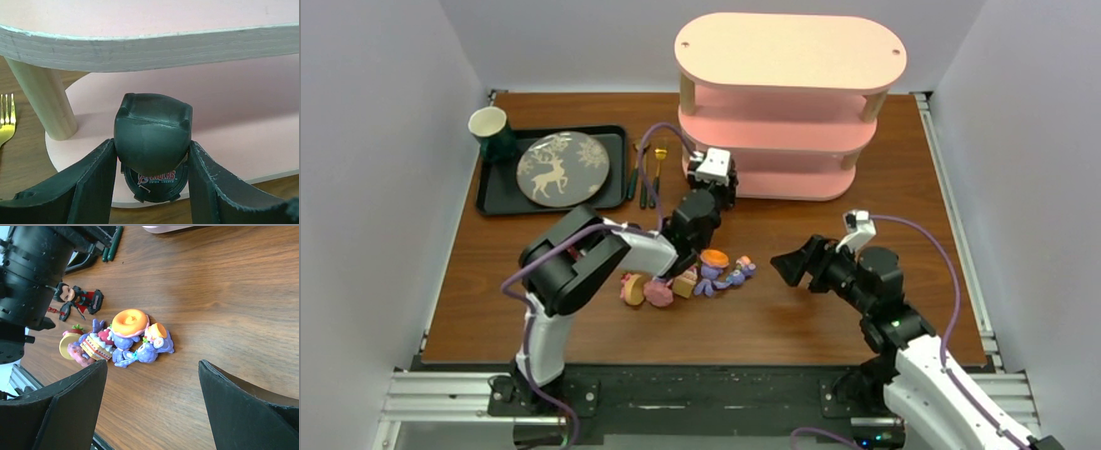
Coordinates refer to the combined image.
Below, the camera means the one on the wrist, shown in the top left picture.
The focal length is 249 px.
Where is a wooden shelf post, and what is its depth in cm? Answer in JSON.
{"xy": [40, 97], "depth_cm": 19.3}
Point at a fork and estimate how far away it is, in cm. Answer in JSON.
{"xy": [0, 127], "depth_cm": 28.0}
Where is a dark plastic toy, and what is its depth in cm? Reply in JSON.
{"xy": [152, 127], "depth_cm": 12.5}
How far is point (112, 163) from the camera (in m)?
0.134
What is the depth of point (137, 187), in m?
0.192
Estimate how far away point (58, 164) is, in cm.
22.7
